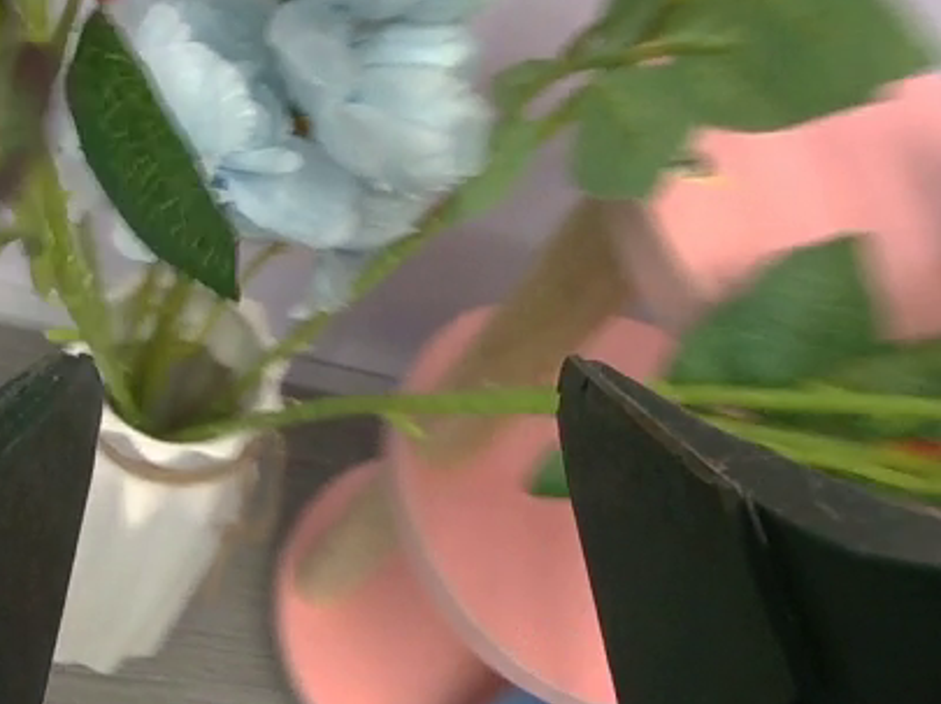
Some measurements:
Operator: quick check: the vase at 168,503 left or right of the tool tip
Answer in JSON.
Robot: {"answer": "left"}
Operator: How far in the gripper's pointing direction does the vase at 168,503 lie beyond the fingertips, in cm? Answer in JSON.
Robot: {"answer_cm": 5.1}
